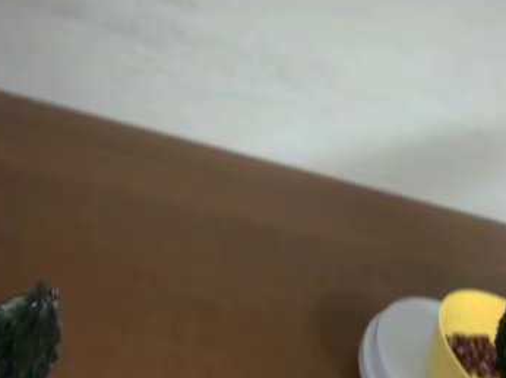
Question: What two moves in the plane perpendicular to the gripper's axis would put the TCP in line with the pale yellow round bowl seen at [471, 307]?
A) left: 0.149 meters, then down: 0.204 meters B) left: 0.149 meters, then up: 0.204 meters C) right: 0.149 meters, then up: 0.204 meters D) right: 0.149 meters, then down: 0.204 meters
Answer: D) right: 0.149 meters, then down: 0.204 meters

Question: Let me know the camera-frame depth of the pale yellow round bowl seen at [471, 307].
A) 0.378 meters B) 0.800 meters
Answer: A) 0.378 meters

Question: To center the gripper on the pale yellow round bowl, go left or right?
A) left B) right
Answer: B) right

